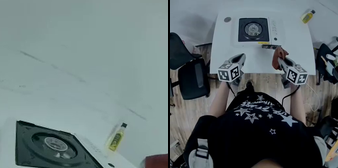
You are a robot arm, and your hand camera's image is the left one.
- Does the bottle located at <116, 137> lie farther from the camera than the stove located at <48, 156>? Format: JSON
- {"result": true}
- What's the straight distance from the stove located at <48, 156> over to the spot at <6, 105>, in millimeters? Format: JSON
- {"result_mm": 377}
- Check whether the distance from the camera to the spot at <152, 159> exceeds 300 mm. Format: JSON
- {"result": false}
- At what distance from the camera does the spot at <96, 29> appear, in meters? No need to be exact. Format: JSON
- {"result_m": 0.65}
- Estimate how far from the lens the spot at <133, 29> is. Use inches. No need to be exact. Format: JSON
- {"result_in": 30}
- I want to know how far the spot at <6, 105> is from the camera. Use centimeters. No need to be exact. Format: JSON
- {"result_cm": 47}
